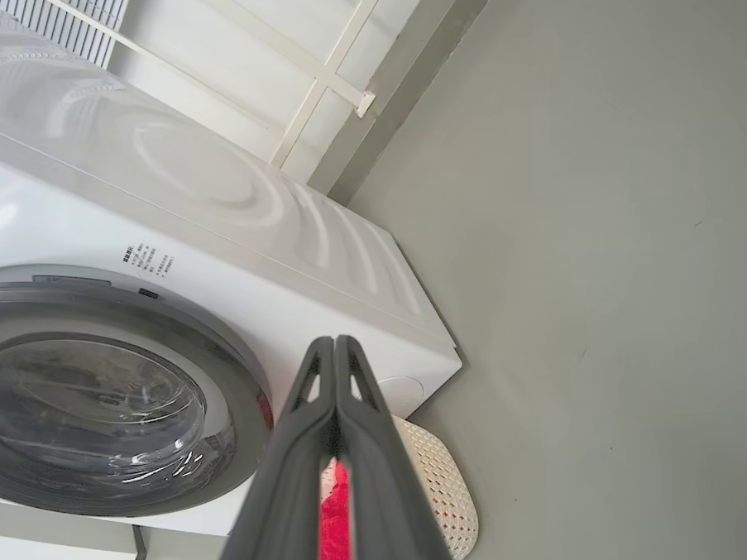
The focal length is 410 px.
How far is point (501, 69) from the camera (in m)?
0.788
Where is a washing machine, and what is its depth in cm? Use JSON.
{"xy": [74, 280], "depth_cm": 40.0}
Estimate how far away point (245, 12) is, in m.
1.053
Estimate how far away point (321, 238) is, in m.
0.637
